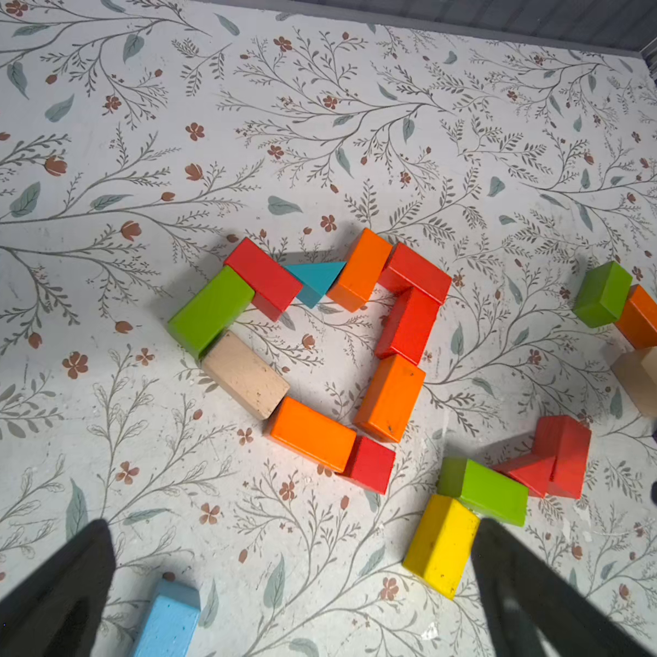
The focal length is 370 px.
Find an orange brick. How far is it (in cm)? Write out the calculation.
Position in the image: (387, 404)
Edge pixels: (374, 437), (408, 360)
Apparent span = √((408 − 374)² + (437 − 360)²) = 84 px
Actual span ≈ 6.4 cm
Distance = focal length × actual span ÷ apparent span = 370 × 6.4 ÷ 84 = 28.2 cm
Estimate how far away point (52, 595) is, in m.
0.072
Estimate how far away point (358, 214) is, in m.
0.356
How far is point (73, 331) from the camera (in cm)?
26.3
